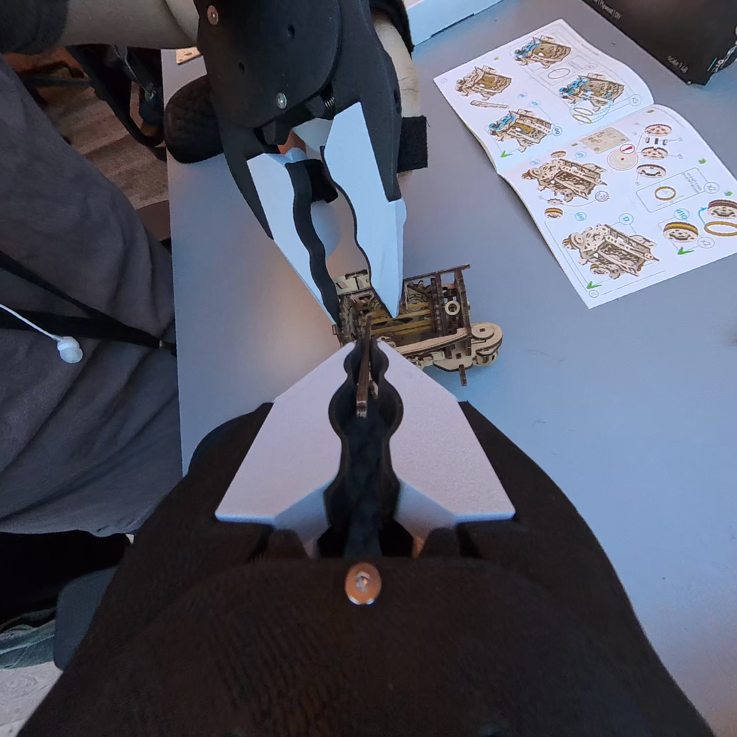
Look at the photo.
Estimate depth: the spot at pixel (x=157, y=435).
Approx. 32.3 centimetres.
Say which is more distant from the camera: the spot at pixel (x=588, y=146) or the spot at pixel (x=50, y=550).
The spot at pixel (x=50, y=550).
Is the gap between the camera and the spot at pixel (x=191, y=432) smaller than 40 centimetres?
Yes.
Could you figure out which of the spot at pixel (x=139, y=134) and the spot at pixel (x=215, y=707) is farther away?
The spot at pixel (x=139, y=134).
